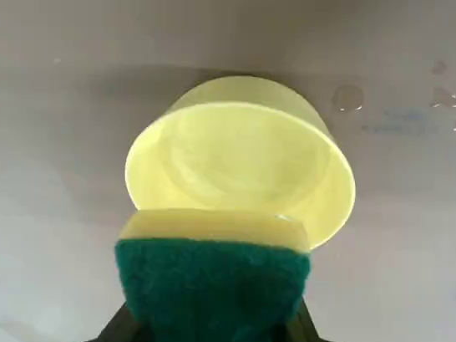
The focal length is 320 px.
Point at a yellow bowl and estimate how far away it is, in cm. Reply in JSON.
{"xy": [240, 144], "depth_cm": 18.6}
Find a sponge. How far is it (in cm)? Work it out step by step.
Location: (211, 279)
Edges: (119, 275), (291, 316)
Size in the image = sqrt((291 - 119)^2 + (316 - 275)^2) = 177 px
Physical size: about 6.2 cm
Depth = focal length * physical size / size in the image = 320 * 6.2 / 177 = 11.2 cm
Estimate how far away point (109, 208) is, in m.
0.263
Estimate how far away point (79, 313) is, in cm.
46.3
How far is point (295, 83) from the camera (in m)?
0.166
